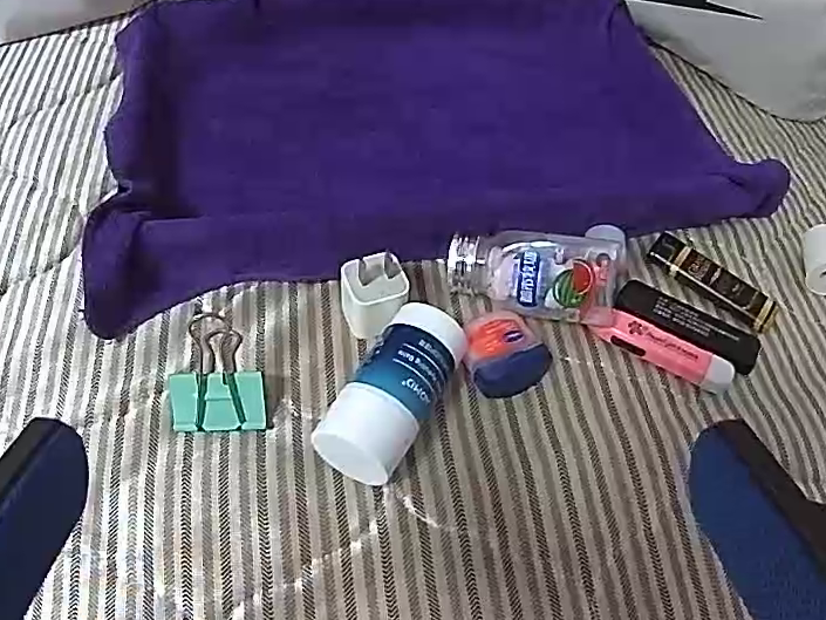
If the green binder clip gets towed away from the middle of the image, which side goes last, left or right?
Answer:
right
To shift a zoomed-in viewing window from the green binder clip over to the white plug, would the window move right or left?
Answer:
right
